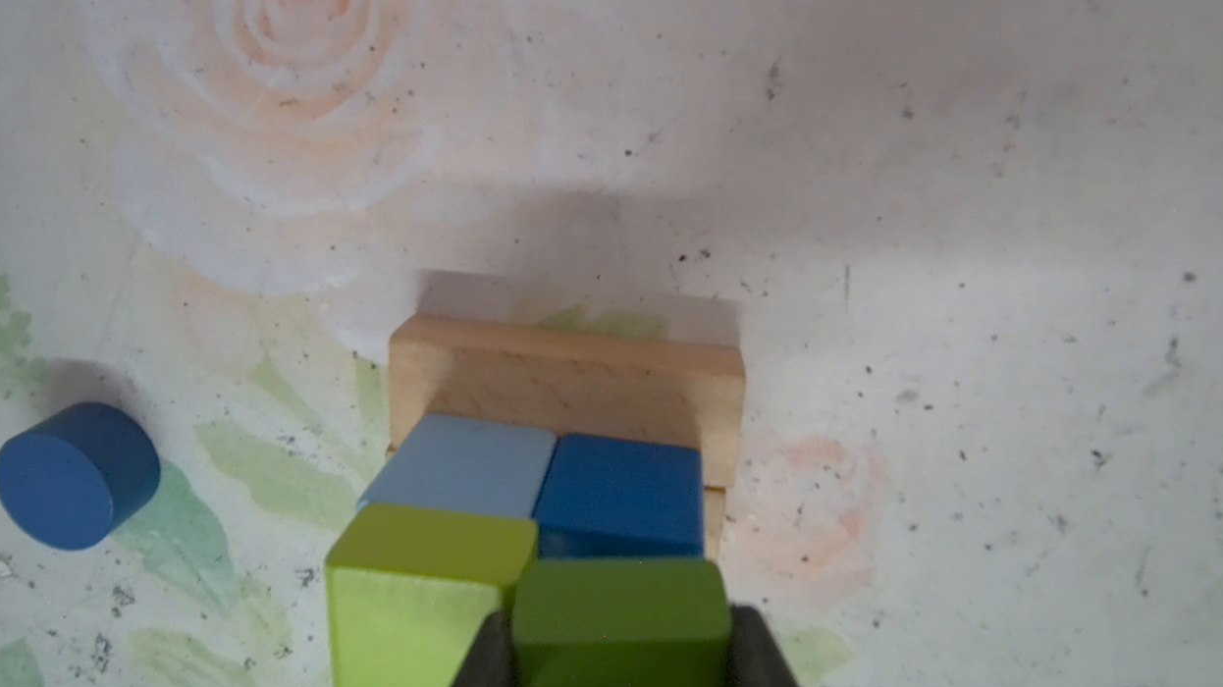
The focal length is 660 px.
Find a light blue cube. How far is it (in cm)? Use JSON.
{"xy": [466, 466], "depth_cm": 12.5}
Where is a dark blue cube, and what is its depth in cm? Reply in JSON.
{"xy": [623, 491], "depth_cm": 12.3}
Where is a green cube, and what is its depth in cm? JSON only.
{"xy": [420, 568], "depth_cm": 9.9}
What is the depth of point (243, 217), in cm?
15.0
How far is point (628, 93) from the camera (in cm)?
13.6
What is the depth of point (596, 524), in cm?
11.4
